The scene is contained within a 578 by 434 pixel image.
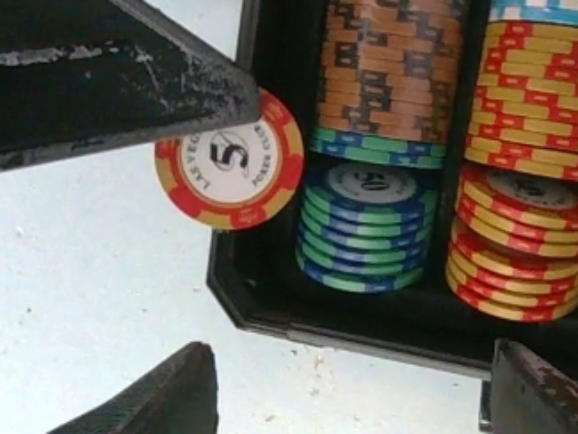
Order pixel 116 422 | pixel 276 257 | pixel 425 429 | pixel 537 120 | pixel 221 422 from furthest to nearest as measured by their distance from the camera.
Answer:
1. pixel 221 422
2. pixel 425 429
3. pixel 276 257
4. pixel 537 120
5. pixel 116 422

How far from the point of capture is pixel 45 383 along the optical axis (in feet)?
0.986

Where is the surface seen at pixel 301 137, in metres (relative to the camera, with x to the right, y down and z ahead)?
(0.004, -0.023, 0.224)

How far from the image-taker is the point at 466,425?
0.251 m

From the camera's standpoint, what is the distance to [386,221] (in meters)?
0.209

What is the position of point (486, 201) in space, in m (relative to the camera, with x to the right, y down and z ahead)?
(0.053, -0.004, 0.200)

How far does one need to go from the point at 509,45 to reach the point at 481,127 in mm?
22

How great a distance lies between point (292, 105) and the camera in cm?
22.5

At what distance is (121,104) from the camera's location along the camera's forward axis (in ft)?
0.637

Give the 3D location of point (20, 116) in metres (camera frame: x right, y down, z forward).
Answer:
(-0.062, -0.023, 0.187)

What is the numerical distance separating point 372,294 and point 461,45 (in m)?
0.074

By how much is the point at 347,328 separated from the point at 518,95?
7.7 cm

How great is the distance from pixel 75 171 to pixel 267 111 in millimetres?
109

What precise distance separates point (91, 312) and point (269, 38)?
0.133 m

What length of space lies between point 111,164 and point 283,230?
86 millimetres

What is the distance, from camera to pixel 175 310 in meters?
0.281

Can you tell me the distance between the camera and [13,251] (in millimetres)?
299

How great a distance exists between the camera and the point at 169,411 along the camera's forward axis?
0.110m

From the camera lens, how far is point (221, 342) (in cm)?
27.6

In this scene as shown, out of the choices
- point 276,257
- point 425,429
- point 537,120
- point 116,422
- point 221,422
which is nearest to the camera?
point 116,422

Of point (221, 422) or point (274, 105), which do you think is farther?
point (221, 422)

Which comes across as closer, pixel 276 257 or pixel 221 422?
pixel 276 257
